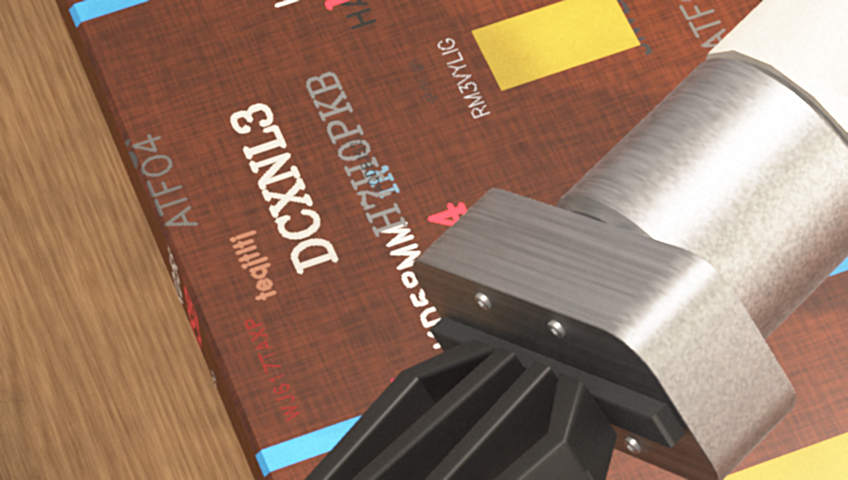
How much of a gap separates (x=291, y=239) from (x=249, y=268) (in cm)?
1.7

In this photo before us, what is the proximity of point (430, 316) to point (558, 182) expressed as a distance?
0.217 ft

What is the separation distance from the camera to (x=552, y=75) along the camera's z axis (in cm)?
108.9

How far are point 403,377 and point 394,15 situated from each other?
0.857 feet

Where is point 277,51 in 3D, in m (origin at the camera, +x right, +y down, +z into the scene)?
(-0.049, -0.064, 1.098)

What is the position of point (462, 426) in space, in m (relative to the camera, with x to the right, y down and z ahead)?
(0.010, 0.049, 0.848)

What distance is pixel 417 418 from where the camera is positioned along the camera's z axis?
2.848 feet

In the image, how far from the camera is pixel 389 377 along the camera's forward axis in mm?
1024

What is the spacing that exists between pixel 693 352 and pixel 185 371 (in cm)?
114.3

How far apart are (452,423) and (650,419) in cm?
6.2

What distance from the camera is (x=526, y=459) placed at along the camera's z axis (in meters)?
0.812

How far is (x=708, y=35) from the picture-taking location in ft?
3.596

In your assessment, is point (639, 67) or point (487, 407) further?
point (639, 67)

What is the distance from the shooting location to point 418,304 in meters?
1.039

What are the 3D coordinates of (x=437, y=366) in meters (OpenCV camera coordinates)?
(0.004, 0.034, 0.865)

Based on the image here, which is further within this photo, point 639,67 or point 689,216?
point 639,67

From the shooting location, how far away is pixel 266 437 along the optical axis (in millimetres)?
1013

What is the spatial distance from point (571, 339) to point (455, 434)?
0.043 meters

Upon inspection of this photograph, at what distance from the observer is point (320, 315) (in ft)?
3.404

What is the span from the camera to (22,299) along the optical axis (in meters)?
1.962
